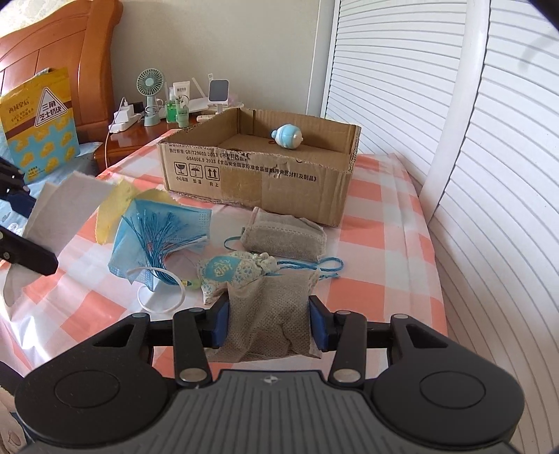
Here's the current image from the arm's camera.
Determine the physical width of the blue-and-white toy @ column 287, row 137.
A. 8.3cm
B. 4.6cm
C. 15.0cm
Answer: B.
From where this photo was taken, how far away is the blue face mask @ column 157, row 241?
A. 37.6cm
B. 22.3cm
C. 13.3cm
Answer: B.
